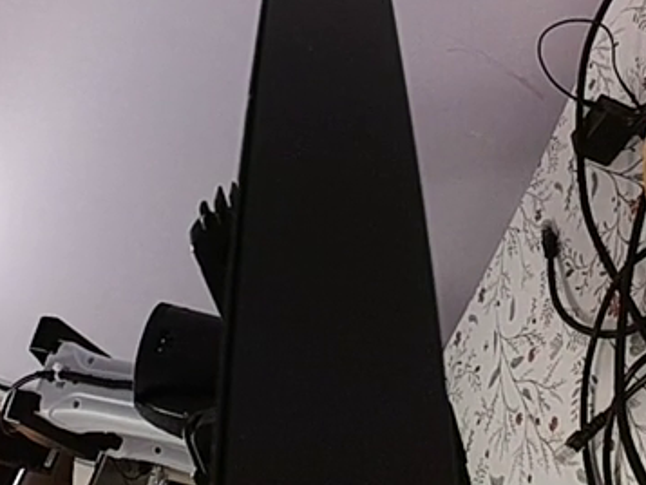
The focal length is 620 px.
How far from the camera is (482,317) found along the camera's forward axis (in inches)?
25.30

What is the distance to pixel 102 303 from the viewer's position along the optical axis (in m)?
0.787

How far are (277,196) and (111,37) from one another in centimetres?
61.3

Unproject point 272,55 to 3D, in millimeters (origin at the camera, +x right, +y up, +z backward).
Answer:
(-9, 32, -101)

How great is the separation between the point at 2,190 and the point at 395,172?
75.0cm

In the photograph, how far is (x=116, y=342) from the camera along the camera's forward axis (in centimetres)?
81.8

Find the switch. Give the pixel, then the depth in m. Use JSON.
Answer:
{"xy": [607, 131], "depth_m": 0.447}

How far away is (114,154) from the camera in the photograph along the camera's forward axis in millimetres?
682

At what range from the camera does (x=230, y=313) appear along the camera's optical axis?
0.073m

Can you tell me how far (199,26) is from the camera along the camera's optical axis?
23.98 inches

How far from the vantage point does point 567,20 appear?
59.4 cm

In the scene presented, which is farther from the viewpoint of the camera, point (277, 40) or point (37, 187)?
point (37, 187)

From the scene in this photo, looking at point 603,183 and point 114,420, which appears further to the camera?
point 603,183

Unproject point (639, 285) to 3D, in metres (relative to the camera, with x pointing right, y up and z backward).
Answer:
(0.219, -0.031, -0.389)

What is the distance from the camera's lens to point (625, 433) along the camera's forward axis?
31.0 cm

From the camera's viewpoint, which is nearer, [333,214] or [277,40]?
[333,214]

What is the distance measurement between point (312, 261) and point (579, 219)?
475 mm

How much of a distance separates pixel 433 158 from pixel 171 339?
45.4cm
